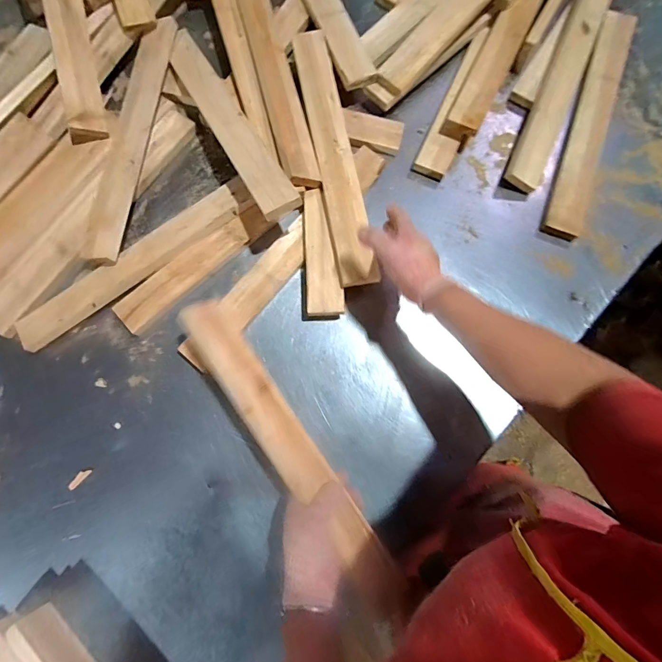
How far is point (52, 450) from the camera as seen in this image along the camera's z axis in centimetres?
56.6

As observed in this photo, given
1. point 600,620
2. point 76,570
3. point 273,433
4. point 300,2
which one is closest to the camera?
point 600,620

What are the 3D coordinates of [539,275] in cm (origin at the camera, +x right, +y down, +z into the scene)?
(37.3, -10.0, 64.3)

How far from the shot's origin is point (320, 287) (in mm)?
584

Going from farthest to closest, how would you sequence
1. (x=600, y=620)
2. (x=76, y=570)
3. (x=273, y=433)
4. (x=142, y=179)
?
(x=142, y=179), (x=76, y=570), (x=273, y=433), (x=600, y=620)

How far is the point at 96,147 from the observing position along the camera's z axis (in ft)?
2.144

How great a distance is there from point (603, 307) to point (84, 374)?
0.884m

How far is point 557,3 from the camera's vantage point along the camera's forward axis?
0.746 meters

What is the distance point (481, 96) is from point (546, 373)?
0.554m

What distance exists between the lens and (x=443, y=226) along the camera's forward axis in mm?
662

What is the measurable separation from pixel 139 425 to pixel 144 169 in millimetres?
444

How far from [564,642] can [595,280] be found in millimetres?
622

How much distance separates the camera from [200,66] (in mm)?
667

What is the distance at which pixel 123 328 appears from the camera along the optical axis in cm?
60.1

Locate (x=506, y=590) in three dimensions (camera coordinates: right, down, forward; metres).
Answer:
(0.115, 0.170, 0.235)

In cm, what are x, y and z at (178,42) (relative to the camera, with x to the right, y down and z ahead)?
(-29.1, -54.8, 68.5)

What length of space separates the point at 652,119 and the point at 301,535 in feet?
3.299

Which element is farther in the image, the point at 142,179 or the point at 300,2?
the point at 300,2

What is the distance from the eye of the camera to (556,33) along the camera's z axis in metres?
0.735

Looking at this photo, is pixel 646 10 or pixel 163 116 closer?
pixel 163 116

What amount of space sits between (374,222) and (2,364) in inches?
26.78

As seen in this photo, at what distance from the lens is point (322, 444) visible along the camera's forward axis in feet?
1.846
